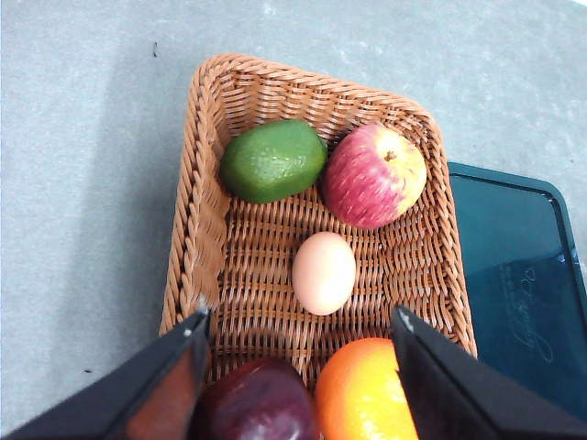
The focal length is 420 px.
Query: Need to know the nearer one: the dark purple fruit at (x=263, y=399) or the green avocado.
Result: the dark purple fruit
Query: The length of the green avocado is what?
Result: 75 mm
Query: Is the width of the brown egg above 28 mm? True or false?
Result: true
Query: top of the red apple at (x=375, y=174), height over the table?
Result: 83 mm
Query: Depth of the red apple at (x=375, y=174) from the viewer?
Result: 280 mm
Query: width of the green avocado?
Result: 52 mm
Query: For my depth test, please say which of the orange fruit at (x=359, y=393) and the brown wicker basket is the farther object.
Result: the brown wicker basket
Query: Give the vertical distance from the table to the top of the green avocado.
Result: 68 mm
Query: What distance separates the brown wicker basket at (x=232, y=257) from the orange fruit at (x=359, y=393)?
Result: 125 mm
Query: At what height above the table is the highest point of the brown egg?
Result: 51 mm
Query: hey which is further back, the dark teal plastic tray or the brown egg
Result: the dark teal plastic tray
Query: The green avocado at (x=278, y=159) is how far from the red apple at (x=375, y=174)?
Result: 66 mm
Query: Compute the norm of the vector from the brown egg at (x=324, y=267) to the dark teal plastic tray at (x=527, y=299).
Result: 226 mm
